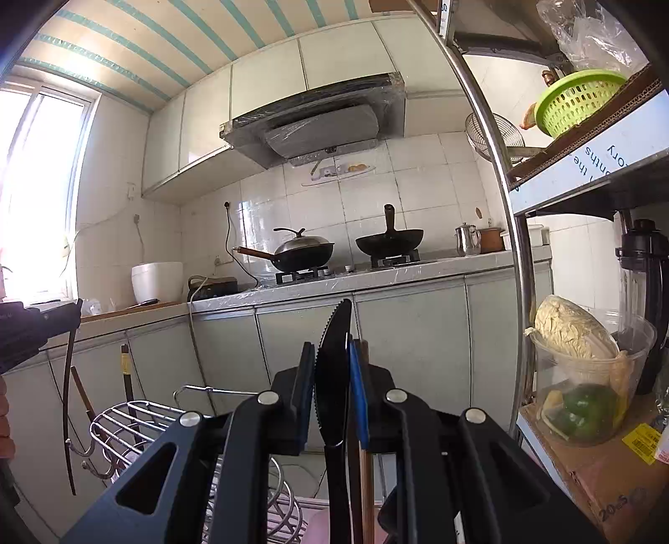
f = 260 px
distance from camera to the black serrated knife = 0.11 meters
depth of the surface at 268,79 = 1.06 meters
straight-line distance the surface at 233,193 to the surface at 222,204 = 0.11 meters
